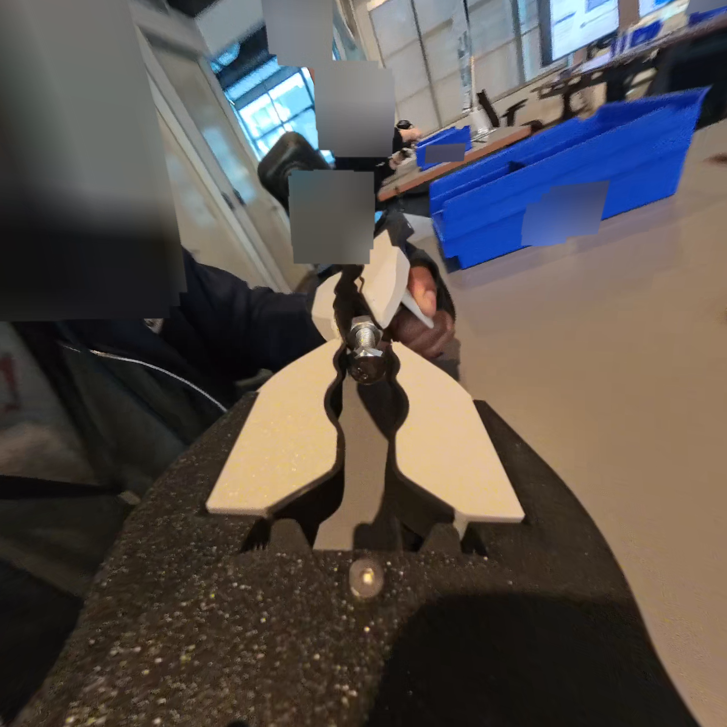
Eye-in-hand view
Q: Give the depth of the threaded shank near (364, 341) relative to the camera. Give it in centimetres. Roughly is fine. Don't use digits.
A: fourteen centimetres
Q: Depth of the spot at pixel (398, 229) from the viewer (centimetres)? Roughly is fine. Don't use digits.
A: nineteen centimetres
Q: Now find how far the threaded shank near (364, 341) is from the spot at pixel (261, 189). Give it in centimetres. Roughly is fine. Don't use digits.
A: four hundred thirty-nine centimetres
